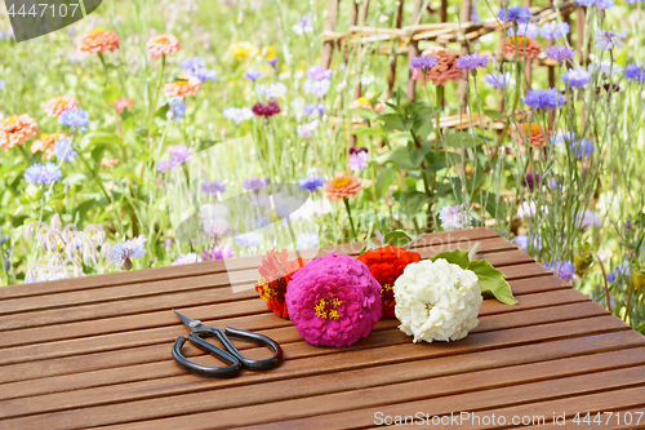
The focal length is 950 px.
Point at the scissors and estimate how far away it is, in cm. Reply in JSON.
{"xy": [221, 353], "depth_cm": 79.2}
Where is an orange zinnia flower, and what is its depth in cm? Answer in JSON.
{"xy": [440, 67], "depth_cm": 124.9}
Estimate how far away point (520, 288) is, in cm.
89.5
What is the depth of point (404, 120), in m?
1.266
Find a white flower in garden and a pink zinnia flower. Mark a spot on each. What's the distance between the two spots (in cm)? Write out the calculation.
White flower in garden: at (436, 301), depth: about 79.4 cm
Pink zinnia flower: at (334, 301), depth: about 79.6 cm
Gap in the image plane: about 8.5 cm
Depth gap = 79.6 - 79.4 = 0.2 cm
Distance = sqrt(gap in the image plane^2 + depth gap^2) = sqrt(8.5^2 + 0.2^2) = 8.5 cm
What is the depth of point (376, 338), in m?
0.819
